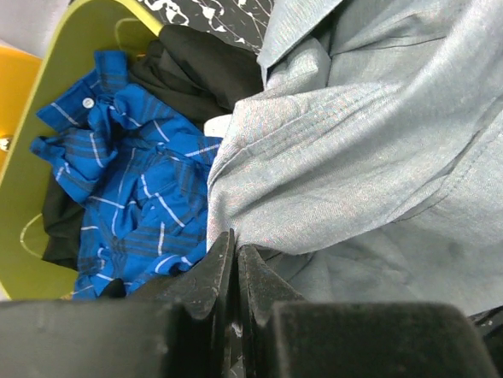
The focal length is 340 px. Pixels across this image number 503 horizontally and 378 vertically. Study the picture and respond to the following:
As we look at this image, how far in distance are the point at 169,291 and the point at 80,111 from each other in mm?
357

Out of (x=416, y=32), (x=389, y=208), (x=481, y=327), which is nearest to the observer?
(x=389, y=208)

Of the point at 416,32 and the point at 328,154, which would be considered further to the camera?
the point at 416,32

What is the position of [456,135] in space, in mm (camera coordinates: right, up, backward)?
(102, 27, -170)

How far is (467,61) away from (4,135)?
49.0 centimetres

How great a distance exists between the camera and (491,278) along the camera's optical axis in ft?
1.053

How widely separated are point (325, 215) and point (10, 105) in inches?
17.27

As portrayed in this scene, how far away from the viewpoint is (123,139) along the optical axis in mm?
386

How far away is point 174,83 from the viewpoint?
331 millimetres

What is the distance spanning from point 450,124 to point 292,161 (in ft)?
0.279

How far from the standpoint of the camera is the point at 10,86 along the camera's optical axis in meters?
0.400

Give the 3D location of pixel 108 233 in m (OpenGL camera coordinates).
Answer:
(-0.176, -0.055, -0.405)

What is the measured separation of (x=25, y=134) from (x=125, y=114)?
117 mm

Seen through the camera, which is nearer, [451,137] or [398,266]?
[451,137]

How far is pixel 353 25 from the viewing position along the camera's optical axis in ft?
0.817

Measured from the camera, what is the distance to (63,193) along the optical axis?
43.0 centimetres

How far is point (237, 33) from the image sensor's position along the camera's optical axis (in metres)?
0.412

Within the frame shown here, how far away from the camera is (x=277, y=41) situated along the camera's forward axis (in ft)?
0.711

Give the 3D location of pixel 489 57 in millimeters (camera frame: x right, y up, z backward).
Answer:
(112, 62, -161)

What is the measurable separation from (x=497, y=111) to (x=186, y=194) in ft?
0.846

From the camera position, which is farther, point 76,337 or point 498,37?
point 498,37

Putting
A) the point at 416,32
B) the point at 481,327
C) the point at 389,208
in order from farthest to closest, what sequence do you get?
the point at 481,327 → the point at 416,32 → the point at 389,208

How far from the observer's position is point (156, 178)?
1.155ft
